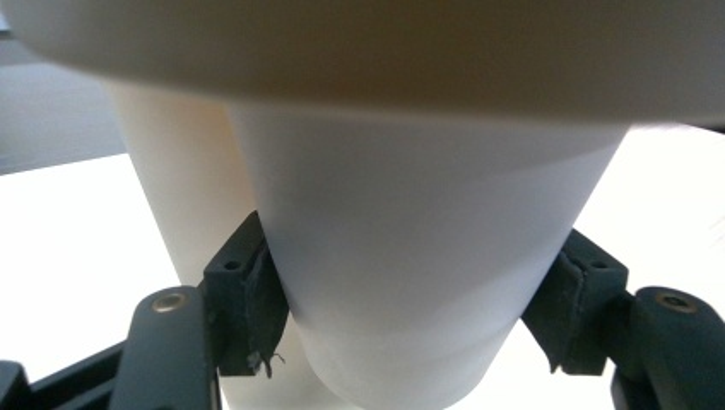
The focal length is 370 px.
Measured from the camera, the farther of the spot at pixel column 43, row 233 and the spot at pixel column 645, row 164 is the spot at pixel column 645, row 164.
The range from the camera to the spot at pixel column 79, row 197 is 362 mm.
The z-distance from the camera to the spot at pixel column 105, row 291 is 249 mm.
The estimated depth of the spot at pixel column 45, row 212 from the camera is 339 mm.
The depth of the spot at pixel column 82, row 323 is 226 mm.
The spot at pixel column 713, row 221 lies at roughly 306 mm from the camera.
